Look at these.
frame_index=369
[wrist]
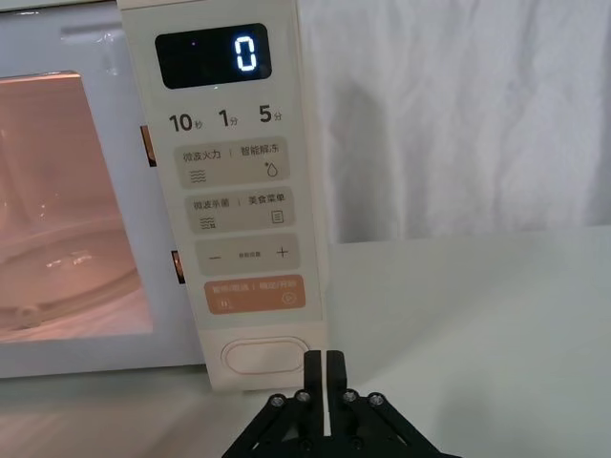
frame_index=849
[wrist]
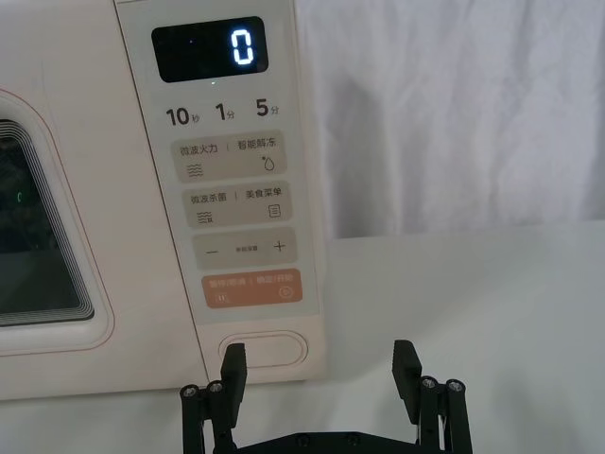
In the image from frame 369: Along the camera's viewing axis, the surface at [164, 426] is 24.8 cm out.
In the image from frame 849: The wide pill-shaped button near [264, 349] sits 23.9 cm from the camera.
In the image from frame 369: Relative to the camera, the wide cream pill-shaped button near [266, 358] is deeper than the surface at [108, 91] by 6.0 cm.
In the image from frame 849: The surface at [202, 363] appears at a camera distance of 24.4 cm.
